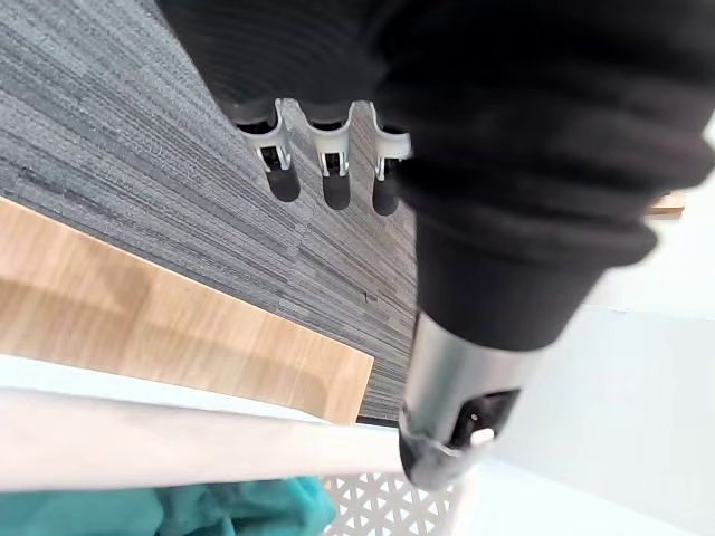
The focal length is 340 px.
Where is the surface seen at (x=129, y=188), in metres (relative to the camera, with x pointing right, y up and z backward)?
(-0.376, 0.141, -0.538)

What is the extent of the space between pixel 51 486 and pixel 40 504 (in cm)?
3.9

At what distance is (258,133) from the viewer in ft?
0.457

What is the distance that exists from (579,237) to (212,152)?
71.7 cm

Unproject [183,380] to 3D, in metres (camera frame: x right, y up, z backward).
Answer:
(-0.130, -0.073, -0.241)

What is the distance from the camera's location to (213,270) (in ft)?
2.168

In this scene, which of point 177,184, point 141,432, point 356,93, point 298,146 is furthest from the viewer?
point 298,146

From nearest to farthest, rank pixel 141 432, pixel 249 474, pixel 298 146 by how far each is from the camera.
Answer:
1. pixel 141 432
2. pixel 249 474
3. pixel 298 146

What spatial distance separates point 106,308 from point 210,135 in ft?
1.766

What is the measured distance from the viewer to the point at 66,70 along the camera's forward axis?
1.528 ft

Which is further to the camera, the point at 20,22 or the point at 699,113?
the point at 20,22

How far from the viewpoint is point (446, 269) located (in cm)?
5.7

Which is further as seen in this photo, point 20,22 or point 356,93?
point 20,22

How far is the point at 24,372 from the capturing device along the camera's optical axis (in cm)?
15.1

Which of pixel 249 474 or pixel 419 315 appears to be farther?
pixel 249 474

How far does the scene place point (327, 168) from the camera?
0.592 ft

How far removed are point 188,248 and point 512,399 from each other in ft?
2.161

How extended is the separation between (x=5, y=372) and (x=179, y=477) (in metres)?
0.111

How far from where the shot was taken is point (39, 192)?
0.455m

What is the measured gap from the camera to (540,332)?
0.181 ft

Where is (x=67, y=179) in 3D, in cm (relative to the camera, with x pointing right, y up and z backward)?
(-42.1, 13.8, -47.7)

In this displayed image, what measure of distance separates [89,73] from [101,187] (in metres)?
0.161

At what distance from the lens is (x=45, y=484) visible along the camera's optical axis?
73mm
